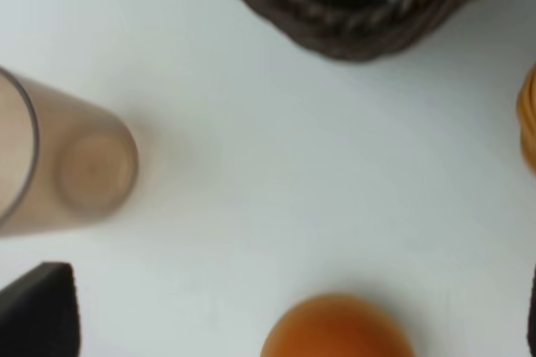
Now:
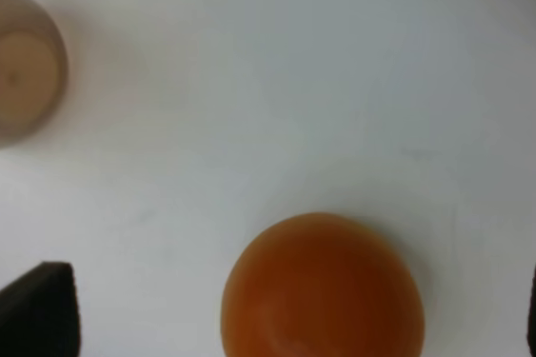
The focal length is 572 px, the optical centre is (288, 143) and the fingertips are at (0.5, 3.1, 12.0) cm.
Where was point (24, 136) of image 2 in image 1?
[102, 216]
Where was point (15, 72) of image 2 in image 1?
[94, 164]
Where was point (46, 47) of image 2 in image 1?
[120, 146]
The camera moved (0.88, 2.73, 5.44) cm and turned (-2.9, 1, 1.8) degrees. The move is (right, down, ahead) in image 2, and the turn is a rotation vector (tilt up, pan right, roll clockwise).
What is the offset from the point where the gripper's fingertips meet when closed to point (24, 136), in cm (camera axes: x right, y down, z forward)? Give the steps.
Same point in image 1: (102, 216)
Lens distortion: small
Corrected for the turn = (102, 216) rotated by (2.9, -1, -1.8) degrees = (94, 193)
Disparity in x = 94 - 24 = 70 px
Pixels from centre = 94 - 288 = -194 px
Depth = (focal length × move right - pixels from centre × move ahead) / disparity = (572 × 0.88 - (-194) × 5.44) / 70 = (503.36 - (-1055.36)) / 70 = 1558.72 / 70 = 22.3 cm
Right of the camera = (x - centre x) × depth / focal length = (24 - 288) × 22.3 / 572 = -10.3 cm
Down from the camera = (y - centre y) × depth / focal length = (136 - 143) × 22.3 / 572 = -0.3 cm
Offset = (right, down, depth) - fingertips = (-10.3, -0.3, 22.3) - (0.5, 3.1, 12.0) = (-10.8, -3.4, 10.3) cm
Between the fingers? no
